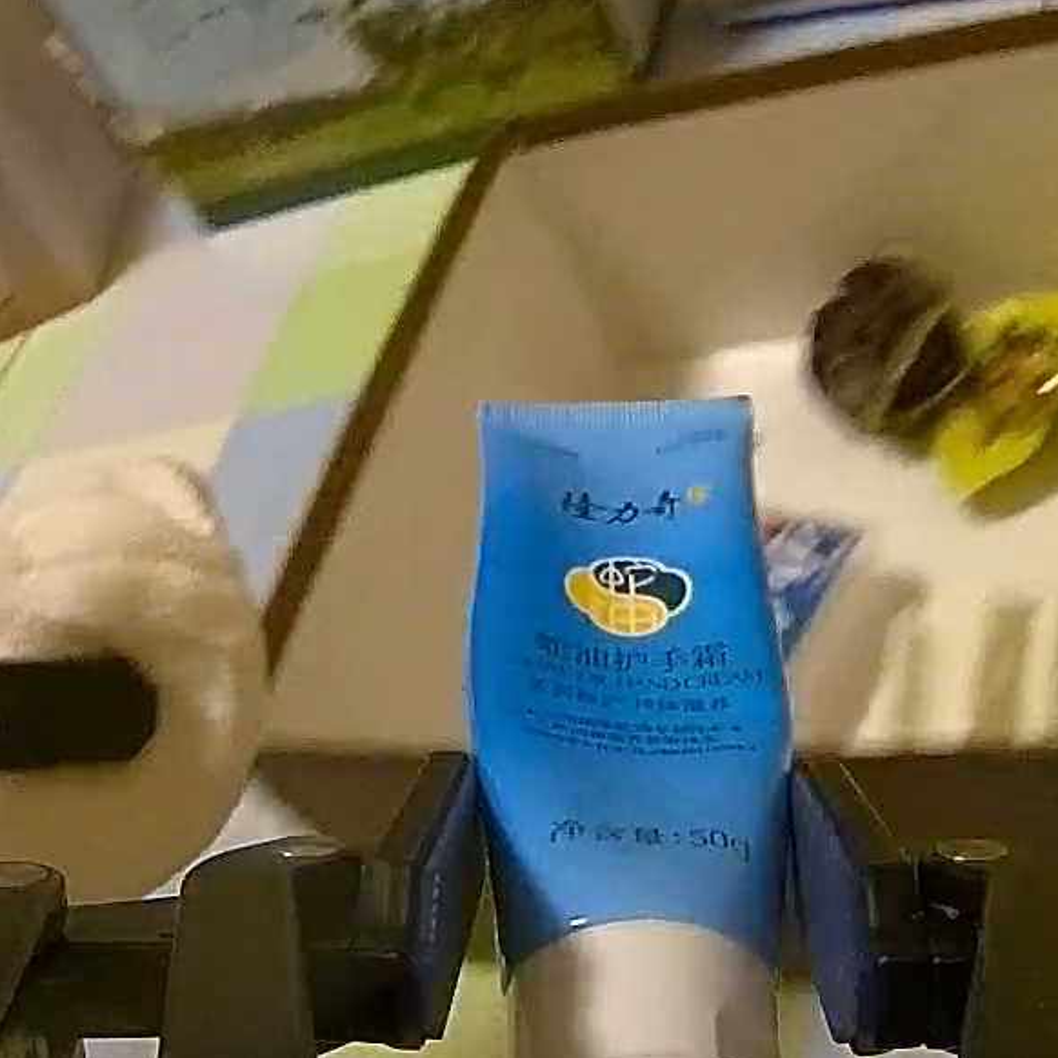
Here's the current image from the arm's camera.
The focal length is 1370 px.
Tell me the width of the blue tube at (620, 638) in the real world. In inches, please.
Around 1.4 in across.
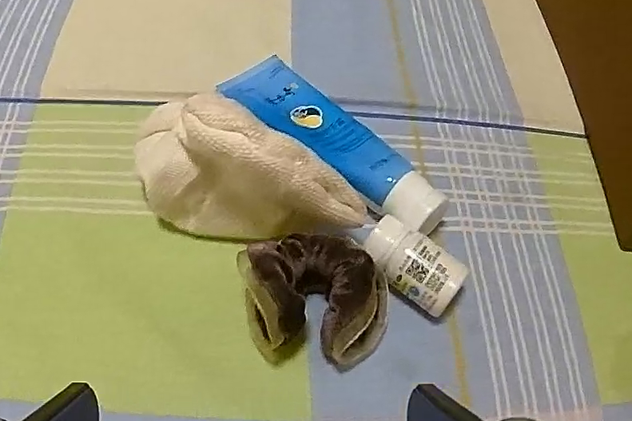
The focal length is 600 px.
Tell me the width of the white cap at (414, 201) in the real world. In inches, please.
Around 1.1 in across.
